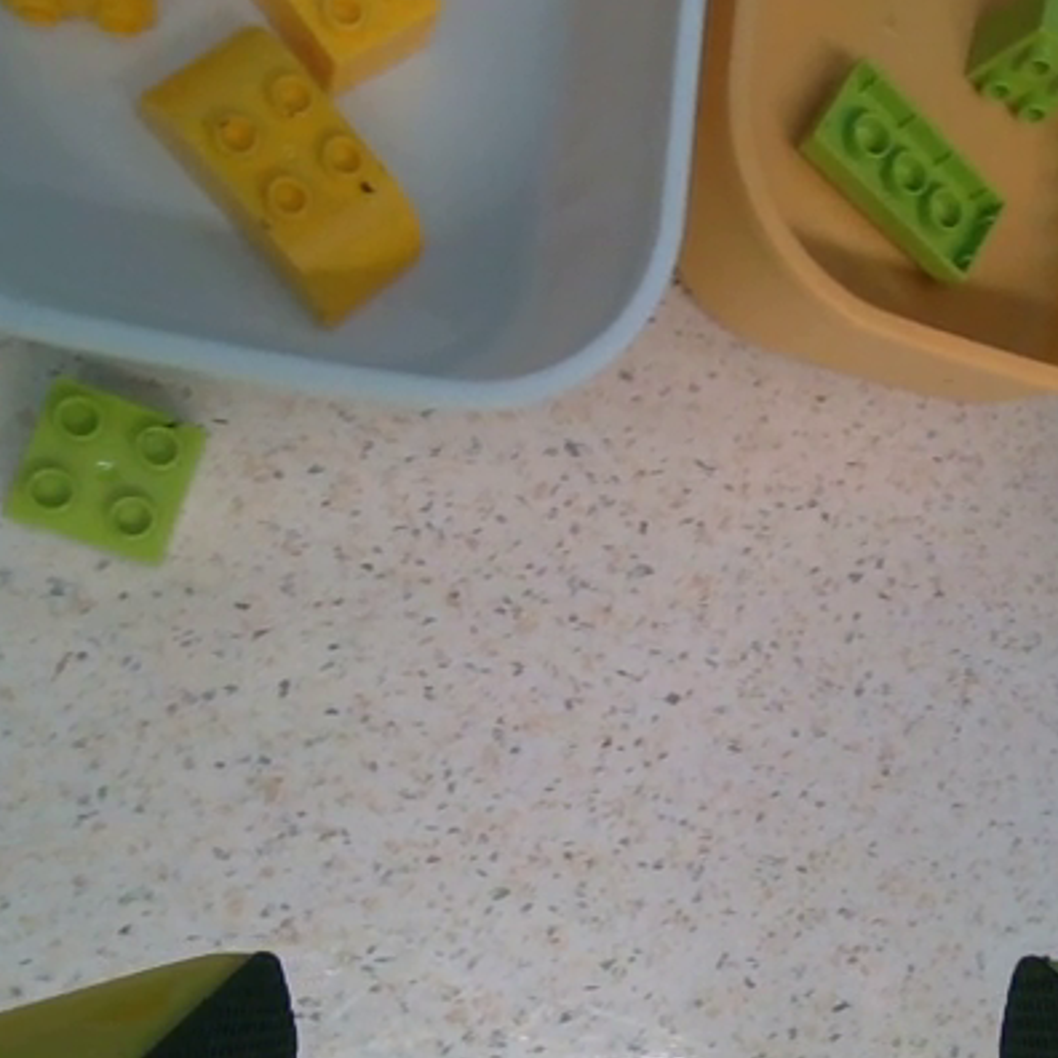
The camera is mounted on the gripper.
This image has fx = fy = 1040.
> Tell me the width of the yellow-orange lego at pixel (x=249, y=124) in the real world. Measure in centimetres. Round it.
around 3 centimetres
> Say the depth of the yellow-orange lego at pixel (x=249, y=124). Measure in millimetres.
around 225 millimetres
